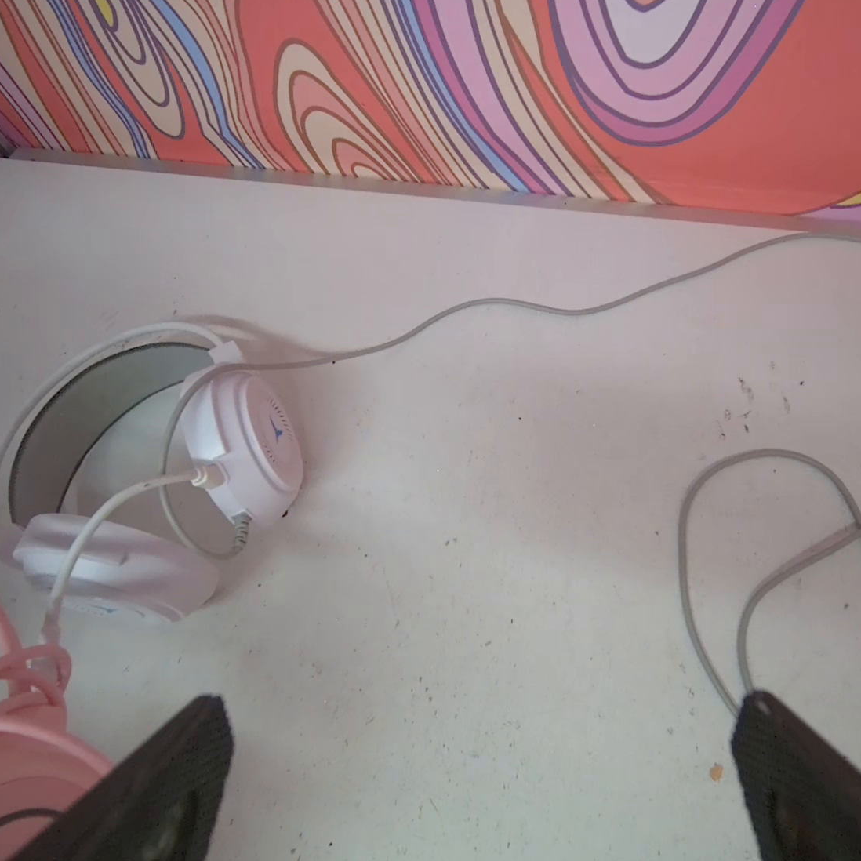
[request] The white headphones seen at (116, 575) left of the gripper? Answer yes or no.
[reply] Yes.
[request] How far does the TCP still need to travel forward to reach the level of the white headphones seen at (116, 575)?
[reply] 16.2 cm.
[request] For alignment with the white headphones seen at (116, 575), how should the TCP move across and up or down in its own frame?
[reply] Left: 19.5 cm and down: 11.1 cm.
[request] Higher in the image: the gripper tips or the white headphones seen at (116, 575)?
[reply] The white headphones seen at (116, 575).
